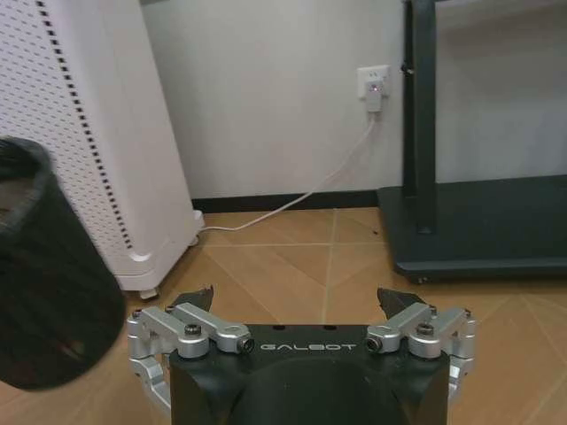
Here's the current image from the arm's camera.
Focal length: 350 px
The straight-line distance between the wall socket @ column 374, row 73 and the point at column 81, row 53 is 73.2 centimeters.
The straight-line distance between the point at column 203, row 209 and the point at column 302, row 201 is 37.1 centimeters.
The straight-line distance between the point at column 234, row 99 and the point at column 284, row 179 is 30.4 centimeters.
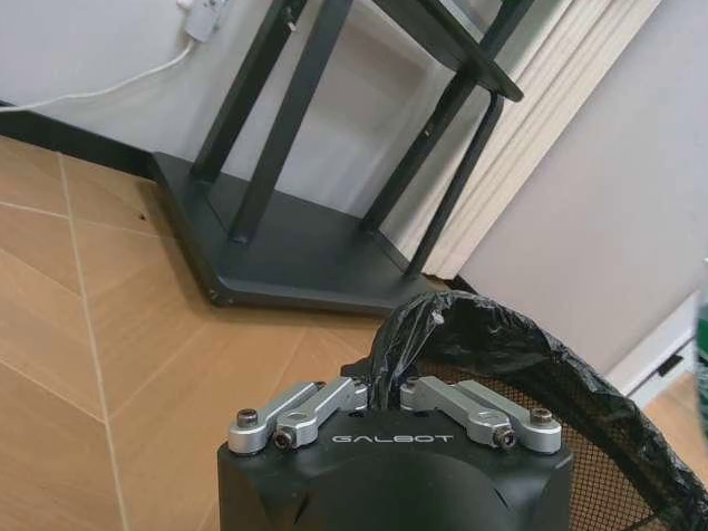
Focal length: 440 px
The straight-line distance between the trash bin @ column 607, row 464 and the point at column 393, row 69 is 107.1 centimeters.
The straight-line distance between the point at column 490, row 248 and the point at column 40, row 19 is 134.1 centimeters.
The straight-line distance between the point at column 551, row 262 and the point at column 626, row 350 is 33.6 centimeters.
